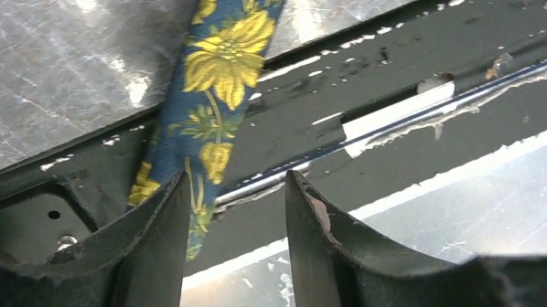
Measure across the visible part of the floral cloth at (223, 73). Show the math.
True size: about 3.4 cm
Endpoints: (181, 58), (255, 85)
Apparent size = sqrt((255 - 181)^2 + (85 - 58)^2) = 79 px
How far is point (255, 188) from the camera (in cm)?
23.6
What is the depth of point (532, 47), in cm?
22.9
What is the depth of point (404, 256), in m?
0.072
